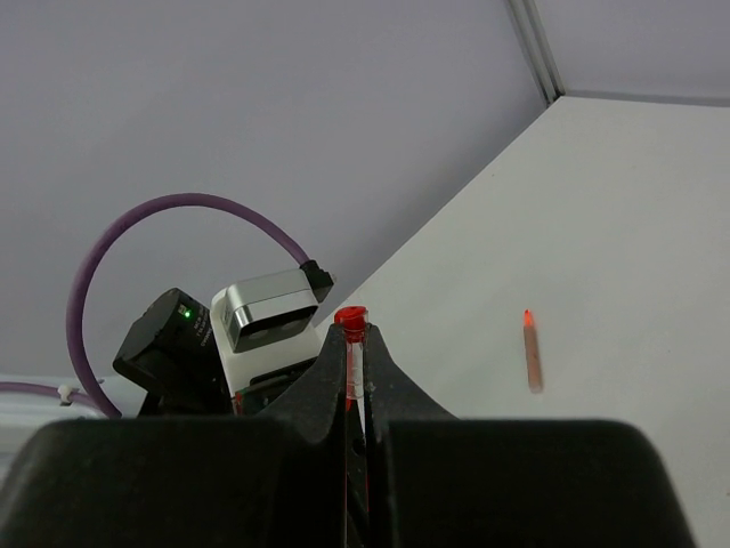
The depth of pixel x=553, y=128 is 73.1 centimetres.
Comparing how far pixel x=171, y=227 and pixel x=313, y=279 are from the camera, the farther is pixel x=171, y=227.
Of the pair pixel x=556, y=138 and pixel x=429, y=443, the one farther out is pixel x=556, y=138.
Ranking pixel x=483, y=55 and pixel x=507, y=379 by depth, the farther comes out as pixel x=483, y=55.
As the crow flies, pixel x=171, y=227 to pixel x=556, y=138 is 61.0 centimetres.
